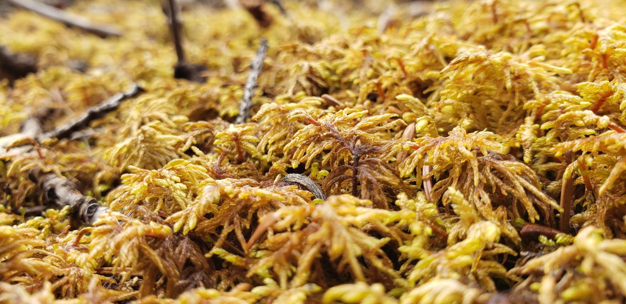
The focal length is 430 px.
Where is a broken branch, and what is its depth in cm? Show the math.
Position in the image: (252, 82)
Edge pixels: (239, 122), (265, 38)
Size in the image = √((265 − 239)² + (122 − 38)²) = 88 px
Real size ≈ 2.6 cm
Distance = focal length × real size / size in the image = 430 × 2.6 / 88 = 12.7 cm
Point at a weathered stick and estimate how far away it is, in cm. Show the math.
Position in the image: (91, 114)
Edge pixels: (39, 141), (140, 87)
Size in the image = √((140 − 39)² + (141 − 87)²) = 115 px
Real size ≈ 3.8 cm
Distance = focal length × real size / size in the image = 430 × 3.8 / 115 = 14.2 cm
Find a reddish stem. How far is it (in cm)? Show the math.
Position in the image: (567, 198)
Edge pixels: (564, 232), (569, 151)
Size in the image = √((569 − 564)² + (232 − 151)²) = 81 px
Real size ≈ 1.5 cm
Distance = focal length × real size / size in the image = 430 × 1.5 / 81 = 8.0 cm
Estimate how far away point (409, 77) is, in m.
0.12
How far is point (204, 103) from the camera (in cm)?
13.2
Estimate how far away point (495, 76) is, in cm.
9.7
